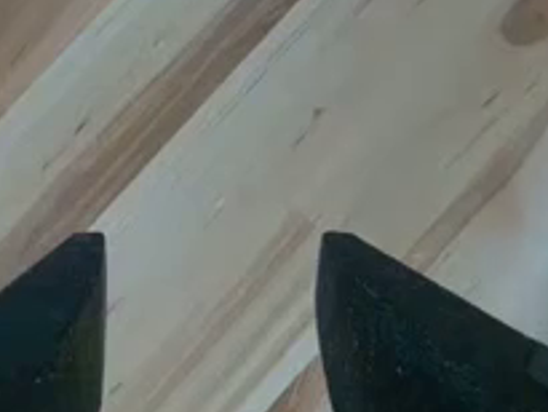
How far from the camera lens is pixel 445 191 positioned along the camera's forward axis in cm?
31.2

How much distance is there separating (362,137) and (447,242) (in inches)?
1.94

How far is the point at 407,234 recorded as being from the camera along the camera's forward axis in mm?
310

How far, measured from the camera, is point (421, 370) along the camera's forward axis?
8.0 cm

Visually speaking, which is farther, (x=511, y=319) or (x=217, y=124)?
(x=511, y=319)

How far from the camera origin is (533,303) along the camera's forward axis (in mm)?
330

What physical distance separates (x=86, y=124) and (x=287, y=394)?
0.115m

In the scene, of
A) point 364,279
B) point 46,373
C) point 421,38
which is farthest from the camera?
point 421,38

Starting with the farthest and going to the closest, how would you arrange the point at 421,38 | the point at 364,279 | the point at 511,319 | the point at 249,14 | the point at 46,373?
the point at 511,319
the point at 421,38
the point at 249,14
the point at 364,279
the point at 46,373

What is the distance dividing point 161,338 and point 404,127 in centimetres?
10.8

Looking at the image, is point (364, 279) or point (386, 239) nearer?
point (364, 279)

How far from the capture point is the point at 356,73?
0.294 meters

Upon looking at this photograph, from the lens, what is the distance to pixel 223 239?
0.289 meters

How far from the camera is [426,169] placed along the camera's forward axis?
30.8 centimetres

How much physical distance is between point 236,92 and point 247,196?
0.035 meters

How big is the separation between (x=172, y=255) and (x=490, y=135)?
0.390 ft

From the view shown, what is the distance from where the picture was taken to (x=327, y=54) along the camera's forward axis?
289 mm

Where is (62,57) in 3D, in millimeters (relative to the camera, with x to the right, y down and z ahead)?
(-66, -46, 261)

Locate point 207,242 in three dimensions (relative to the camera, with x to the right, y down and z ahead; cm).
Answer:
(-2.3, 1.1, 28.7)

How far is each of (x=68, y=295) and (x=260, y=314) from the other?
0.708 ft

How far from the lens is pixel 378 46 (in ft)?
0.966

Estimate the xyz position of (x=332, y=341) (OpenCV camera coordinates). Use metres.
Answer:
(0.006, 0.015, 0.101)
